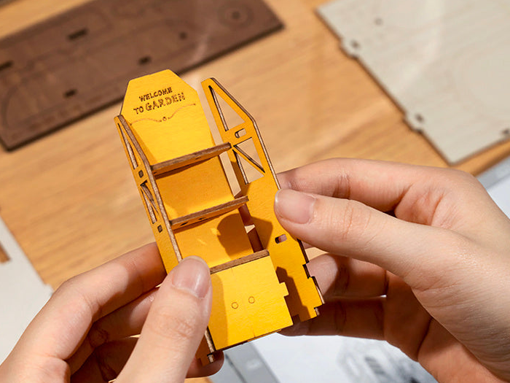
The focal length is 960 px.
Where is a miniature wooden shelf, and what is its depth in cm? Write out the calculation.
Location: (208, 213)
Edge pixels: (170, 225), (248, 199)
Span in the image = √((248 - 170)² + (225 - 199)²) = 82 px
True span ≈ 2.5 cm
Depth = focal length × true span / span in the image = 960 × 2.5 / 82 = 29.3 cm
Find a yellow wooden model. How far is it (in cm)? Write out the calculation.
Location: (214, 206)
Edge pixels: (148, 74), (275, 330)
Span in the image = √((275 - 148)² + (330 - 74)²) = 286 px
True span ≈ 8.9 cm
Depth = focal length × true span / span in the image = 960 × 8.9 / 286 = 29.9 cm
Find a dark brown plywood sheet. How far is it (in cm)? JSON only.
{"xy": [111, 48], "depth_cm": 42.9}
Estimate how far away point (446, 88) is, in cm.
42.3
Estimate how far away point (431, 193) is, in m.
0.320
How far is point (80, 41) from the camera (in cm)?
43.1
